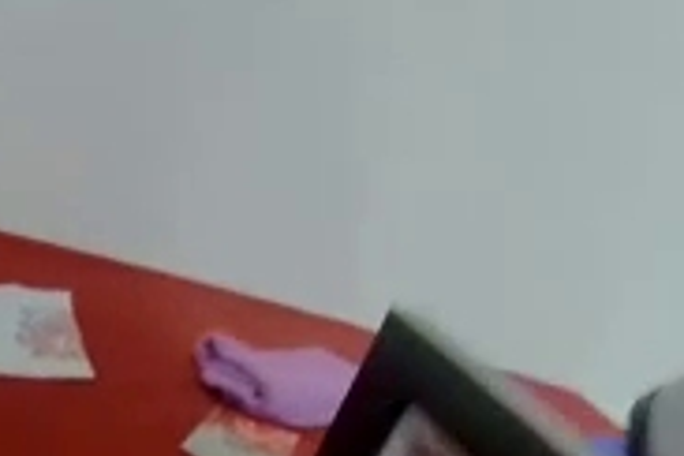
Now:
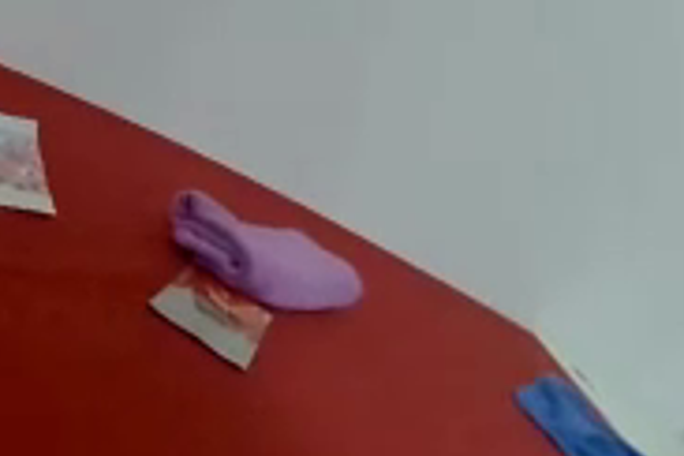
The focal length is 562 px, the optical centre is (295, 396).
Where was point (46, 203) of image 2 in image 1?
[85, 369]
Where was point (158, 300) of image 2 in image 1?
[191, 443]
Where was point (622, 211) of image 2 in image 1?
[638, 255]
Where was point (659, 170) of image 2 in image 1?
[665, 208]
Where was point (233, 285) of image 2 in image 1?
[258, 415]
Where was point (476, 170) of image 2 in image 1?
[484, 250]
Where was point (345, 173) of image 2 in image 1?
[359, 280]
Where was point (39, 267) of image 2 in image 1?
[83, 431]
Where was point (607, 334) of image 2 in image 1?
[653, 376]
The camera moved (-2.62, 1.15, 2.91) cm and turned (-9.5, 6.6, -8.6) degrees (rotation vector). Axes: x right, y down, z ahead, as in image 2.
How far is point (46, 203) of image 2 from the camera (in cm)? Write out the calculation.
In image 1: (85, 369)
Lens distortion: too large to triangulate
Depth ≈ 28.3 cm
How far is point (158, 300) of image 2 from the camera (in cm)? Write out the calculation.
In image 1: (191, 443)
Lens distortion: small
Corrected for the turn = (191, 443) rotated by (9.5, -6.6, 8.6) degrees = (123, 328)
Parallax in x = 123 − 158 = -35 px
Pixels from centre = 123 − 295 = -172 px
Depth = (focal length × move right − pixels from centre × move ahead) / parallax = (562 × (-2.62) − (-172) × 2.91) / (-35) = (-1472.44 − (-500.52)) / (-35) = -971.92 / (-35) = 27.8 cm
